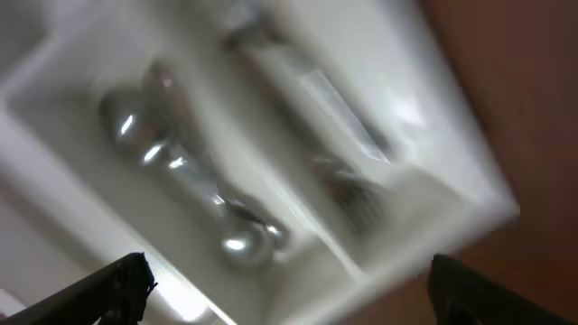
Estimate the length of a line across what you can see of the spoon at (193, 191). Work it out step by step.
Physical size ≈ 19.8 cm
Edges: (105, 94), (263, 268)
Size in the image = sqrt((263 - 105)^2 + (268 - 94)^2) = 235 px
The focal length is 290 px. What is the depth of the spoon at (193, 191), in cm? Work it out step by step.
Distance = focal length * physical size / size in the image = 290 * 19.8 / 235 = 24.4 cm
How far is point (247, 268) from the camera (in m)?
0.267
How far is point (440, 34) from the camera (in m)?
0.241
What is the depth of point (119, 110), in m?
0.228
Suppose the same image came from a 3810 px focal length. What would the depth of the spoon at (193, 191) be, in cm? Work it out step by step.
Distance = focal length * physical size / size in the image = 3810 * 19.8 / 235 = 321.0 cm
